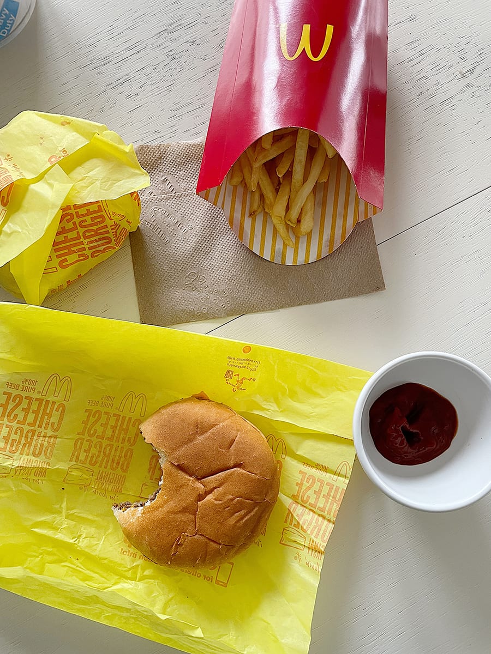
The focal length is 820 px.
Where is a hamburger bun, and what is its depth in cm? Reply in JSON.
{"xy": [203, 486], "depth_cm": 47.3}
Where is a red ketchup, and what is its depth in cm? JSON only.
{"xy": [412, 424], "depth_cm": 48.5}
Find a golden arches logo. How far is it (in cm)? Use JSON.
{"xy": [305, 42], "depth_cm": 46.2}
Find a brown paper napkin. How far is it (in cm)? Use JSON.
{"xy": [219, 259], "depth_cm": 52.6}
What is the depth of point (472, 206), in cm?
53.1
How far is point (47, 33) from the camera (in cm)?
53.7
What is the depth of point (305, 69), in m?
0.459
